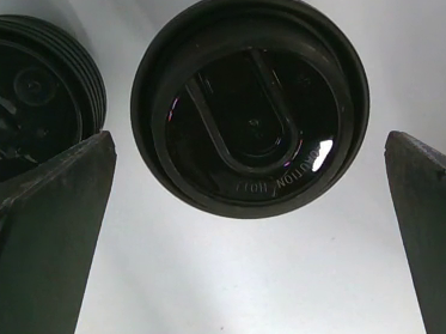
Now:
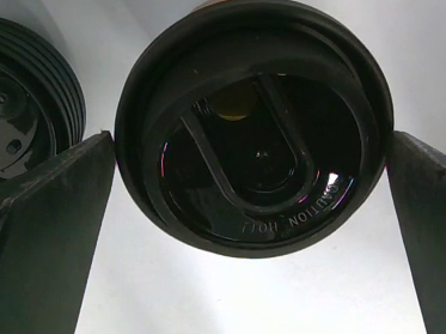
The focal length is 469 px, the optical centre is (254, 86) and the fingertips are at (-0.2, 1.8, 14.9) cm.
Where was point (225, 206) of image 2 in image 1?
[222, 166]
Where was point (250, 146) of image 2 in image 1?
[243, 114]
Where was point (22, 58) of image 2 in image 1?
[55, 48]
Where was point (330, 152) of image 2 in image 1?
[311, 120]
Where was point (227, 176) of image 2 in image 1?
[224, 139]
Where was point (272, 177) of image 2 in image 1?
[262, 142]
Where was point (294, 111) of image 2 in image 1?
[280, 83]
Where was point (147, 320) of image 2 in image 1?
[155, 309]
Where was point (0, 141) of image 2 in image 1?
[32, 125]
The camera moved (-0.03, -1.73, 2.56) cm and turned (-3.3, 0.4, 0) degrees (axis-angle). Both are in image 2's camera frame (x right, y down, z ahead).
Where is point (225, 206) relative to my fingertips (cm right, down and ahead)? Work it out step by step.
In image 1: (222, 166)
Lens distortion: small
With the camera's turn undone = (222, 166) rotated by (3.3, -0.4, 0) degrees = (219, 138)
Disparity in y = 138 - 206 = -68 px
Pixels from centre = 138 - 86 = 52 px
Depth = (focal length * move down - pixels from centre * move ahead) / disparity = (469 * (-1.73) - 52 * 2.56) / (-68) = (-811.37 - 133.12) / (-68) = -944.49 / (-68) = 13.9 cm
Right of the camera = (x - centre x) * depth / focal length = (225 - 254) * 13.9 / 469 = -0.9 cm
Down from the camera = (y - centre y) * depth / focal length = (206 - 86) * 13.9 / 469 = 3.6 cm
From the fingertips = (right, down, depth) - fingertips = (-0.9, 3.6, 13.9) - (-0.2, 1.8, 14.9) = (-0.7, 1.8, -1.0) cm
Would closing now pinch that exact spot? yes
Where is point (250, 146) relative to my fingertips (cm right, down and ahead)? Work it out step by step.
In image 1: (243, 114)
Lens distortion: small
With the camera's turn undone = (243, 114) rotated by (3.3, -0.4, 0) degrees = (240, 87)
Disparity in y = 87 - 146 = -59 px
Pixels from centre = 87 - 86 = 1 px
Depth = (focal length * move down - pixels from centre * move ahead) / disparity = (469 * (-1.73) - 1 * 2.56) / (-59) = (-811.37 - 2.56) / (-59) = -813.93 / (-59) = 13.8 cm
Right of the camera = (x - centre x) * depth / focal length = (250 - 254) * 13.8 / 469 = -0.1 cm
Down from the camera = (y - centre y) * depth / focal length = (146 - 86) * 13.8 / 469 = 1.8 cm
From the fingertips = (right, down, depth) - fingertips = (-0.1, 1.8, 13.8) - (-0.2, 1.8, 14.9) = (0.1, 0.0, -1.1) cm
Would closing now pinch that exact spot? yes
